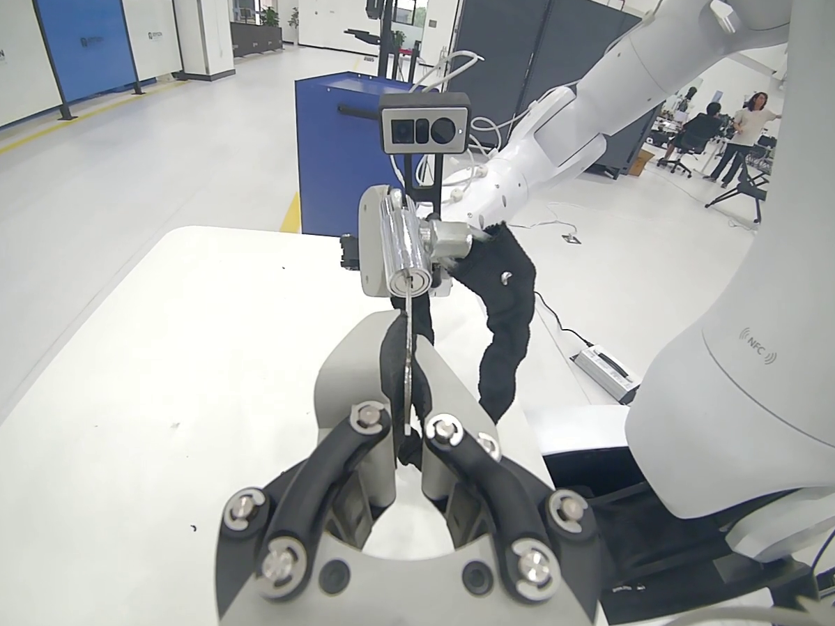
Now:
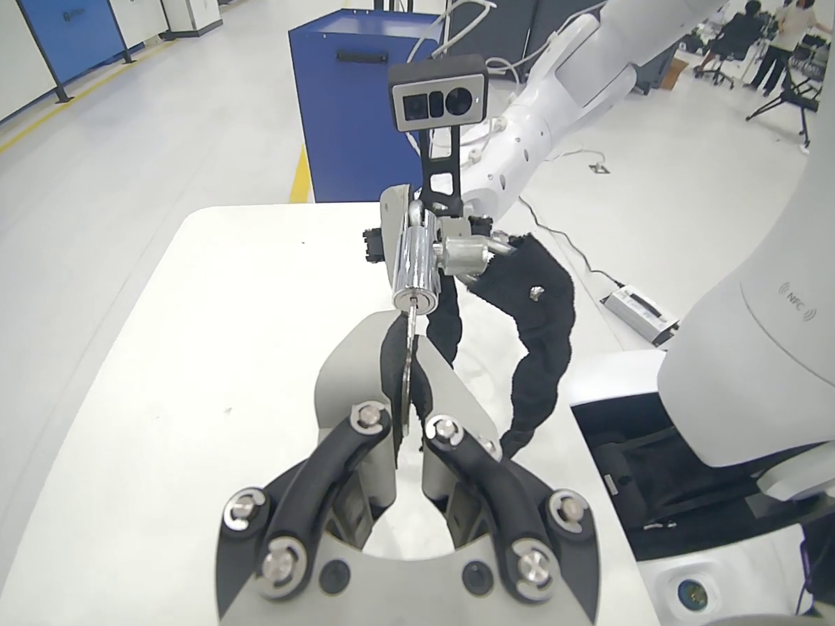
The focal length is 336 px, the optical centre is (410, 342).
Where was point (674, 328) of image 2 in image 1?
[639, 388]
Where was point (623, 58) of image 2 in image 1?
[595, 127]
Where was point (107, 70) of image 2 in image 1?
[115, 97]
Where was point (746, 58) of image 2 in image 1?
[705, 152]
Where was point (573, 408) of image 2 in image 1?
[545, 457]
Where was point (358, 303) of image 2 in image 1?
[332, 329]
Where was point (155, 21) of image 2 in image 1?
[170, 60]
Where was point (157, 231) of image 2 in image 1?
[137, 251]
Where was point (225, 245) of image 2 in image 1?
[203, 262]
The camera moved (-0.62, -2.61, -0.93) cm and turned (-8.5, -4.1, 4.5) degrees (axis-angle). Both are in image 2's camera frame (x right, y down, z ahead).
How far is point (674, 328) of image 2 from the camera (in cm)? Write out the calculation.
Same point in image 1: (639, 388)
Lens distortion: too large to triangulate
Depth ≈ 129.2 cm
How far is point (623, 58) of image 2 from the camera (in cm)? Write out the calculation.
Same point in image 1: (595, 127)
Lens distortion: too large to triangulate
Depth ≈ 36.4 cm
